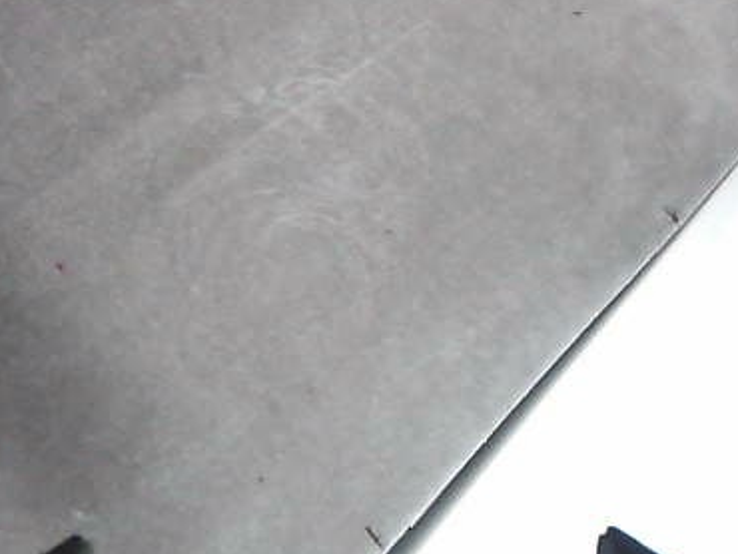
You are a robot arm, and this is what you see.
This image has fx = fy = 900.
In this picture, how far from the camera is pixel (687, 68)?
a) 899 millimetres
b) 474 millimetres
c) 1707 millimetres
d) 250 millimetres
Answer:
b
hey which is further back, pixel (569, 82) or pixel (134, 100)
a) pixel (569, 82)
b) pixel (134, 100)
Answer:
a
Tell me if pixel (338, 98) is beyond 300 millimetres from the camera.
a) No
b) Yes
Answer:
b
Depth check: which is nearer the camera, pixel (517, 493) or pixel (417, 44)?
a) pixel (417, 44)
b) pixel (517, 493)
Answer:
b
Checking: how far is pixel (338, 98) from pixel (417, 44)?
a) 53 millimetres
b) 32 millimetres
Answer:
a
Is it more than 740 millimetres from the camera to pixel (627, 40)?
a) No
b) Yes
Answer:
a
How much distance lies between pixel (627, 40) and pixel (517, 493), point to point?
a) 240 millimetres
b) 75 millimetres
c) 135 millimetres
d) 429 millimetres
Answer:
a
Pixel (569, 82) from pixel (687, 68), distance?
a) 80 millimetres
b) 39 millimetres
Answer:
a
